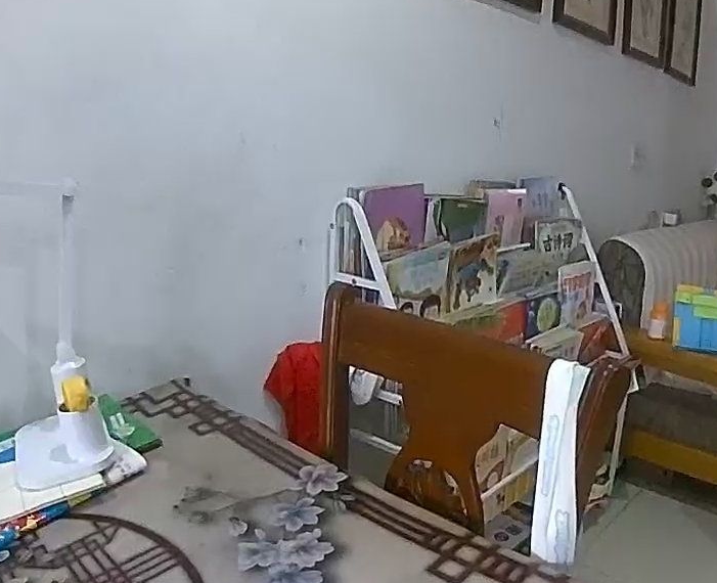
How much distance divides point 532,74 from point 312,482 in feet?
4.629

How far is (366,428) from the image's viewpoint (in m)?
1.297

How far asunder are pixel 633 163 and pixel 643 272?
0.717 metres

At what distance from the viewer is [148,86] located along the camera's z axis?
968 millimetres

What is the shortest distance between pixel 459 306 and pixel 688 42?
82.89 inches

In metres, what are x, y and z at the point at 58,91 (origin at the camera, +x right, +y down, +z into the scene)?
(-0.468, -0.320, 0.860)

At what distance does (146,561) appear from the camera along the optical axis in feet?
1.971

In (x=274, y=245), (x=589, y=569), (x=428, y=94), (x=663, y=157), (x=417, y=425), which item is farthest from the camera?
(x=663, y=157)

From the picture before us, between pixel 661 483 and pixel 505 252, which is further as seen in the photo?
pixel 661 483

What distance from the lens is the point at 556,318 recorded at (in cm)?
163.0

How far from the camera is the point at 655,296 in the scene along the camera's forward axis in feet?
6.167

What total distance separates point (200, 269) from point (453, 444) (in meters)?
0.606

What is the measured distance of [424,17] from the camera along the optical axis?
4.490 ft

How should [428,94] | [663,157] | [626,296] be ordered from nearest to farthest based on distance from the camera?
[428,94]
[626,296]
[663,157]

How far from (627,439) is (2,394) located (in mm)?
1799

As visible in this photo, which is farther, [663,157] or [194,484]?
[663,157]

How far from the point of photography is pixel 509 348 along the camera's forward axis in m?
0.658

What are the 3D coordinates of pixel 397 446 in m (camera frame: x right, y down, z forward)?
(0.077, 0.317, 1.270)

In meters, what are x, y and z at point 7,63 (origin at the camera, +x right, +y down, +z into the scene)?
(-0.530, -0.355, 0.788)

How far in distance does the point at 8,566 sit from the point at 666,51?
2.807 metres

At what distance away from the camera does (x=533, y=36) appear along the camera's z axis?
167.7cm

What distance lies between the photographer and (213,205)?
110.4cm

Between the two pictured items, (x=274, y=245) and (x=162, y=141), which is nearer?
(x=162, y=141)
